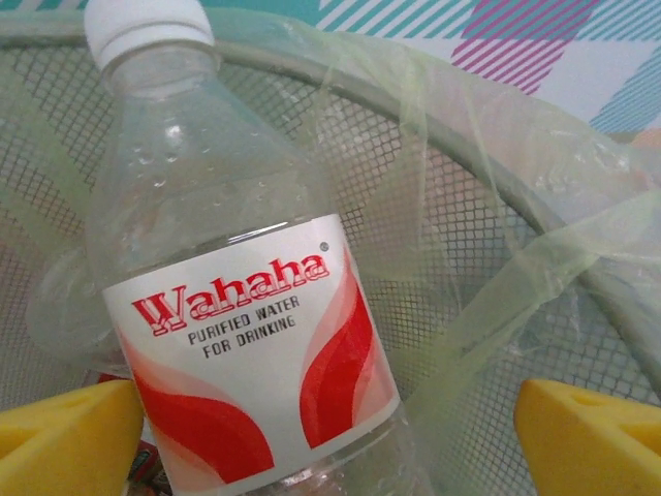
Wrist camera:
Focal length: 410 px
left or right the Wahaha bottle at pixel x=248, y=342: Left
